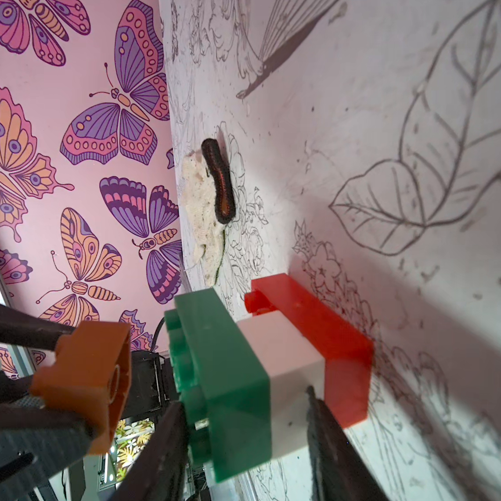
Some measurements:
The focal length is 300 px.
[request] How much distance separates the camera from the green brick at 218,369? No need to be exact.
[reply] around 9 cm
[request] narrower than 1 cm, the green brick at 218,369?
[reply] no
